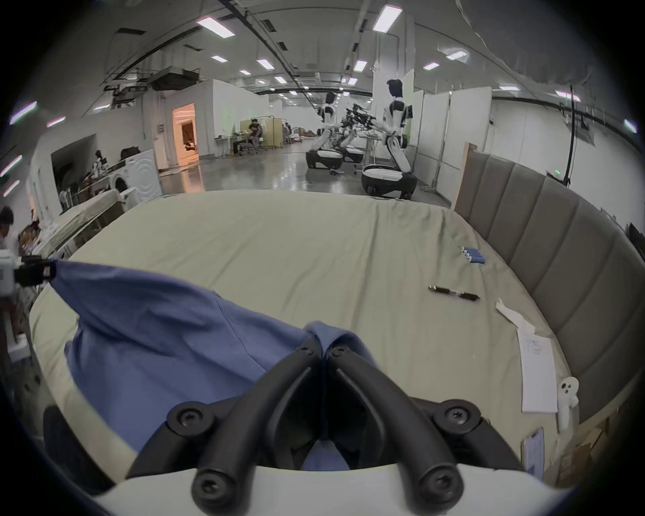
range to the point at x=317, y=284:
39.6 centimetres
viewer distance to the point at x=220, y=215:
65.3 centimetres
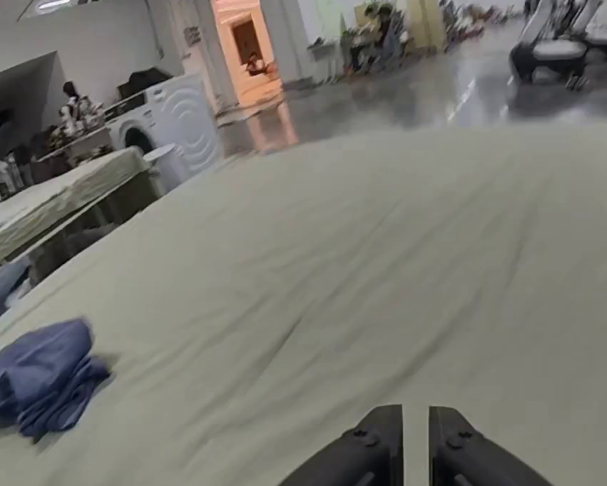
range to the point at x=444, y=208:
59.1 centimetres
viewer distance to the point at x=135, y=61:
693.6 centimetres
